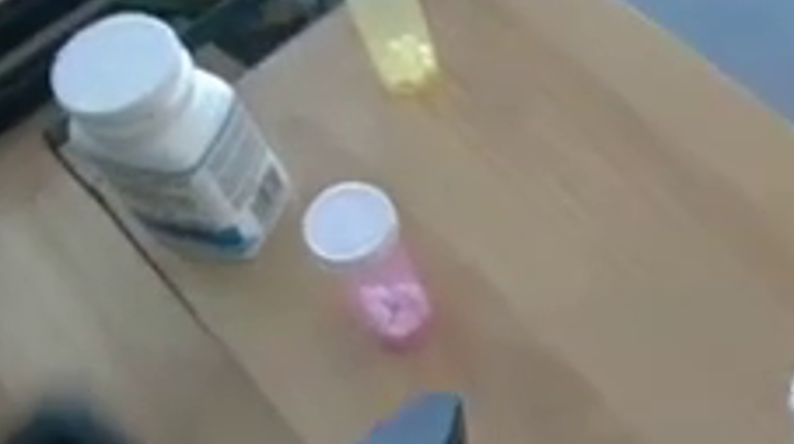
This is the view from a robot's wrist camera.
Q: is the small bottle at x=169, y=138 more than 3 inches across
Yes or no?
A: No
Q: Determine whether the small bottle must move left or right to become horizontally centred in the image.
A: right
